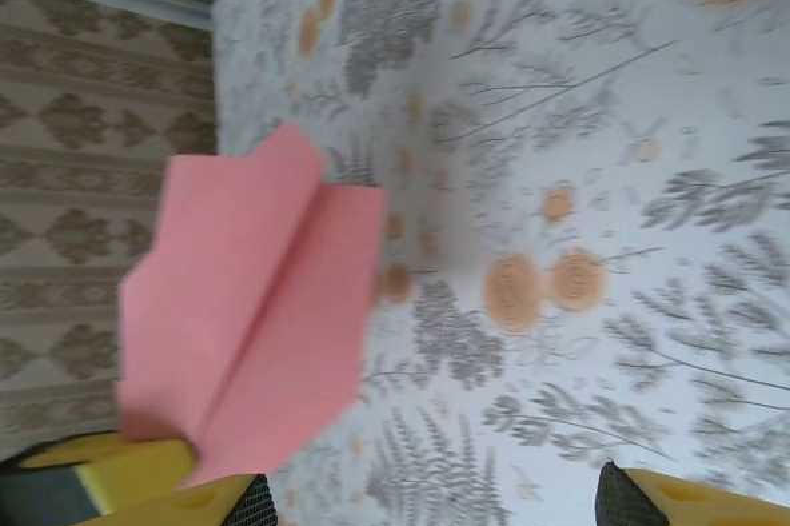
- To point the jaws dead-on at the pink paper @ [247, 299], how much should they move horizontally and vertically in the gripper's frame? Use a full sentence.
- To center the pink paper @ [247, 299] on the tool axis, the gripper moves 7.7 cm to the left and 2.2 cm down.
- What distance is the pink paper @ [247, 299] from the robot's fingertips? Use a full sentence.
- The pink paper @ [247, 299] lies roughly 15.0 cm from the fingertips.
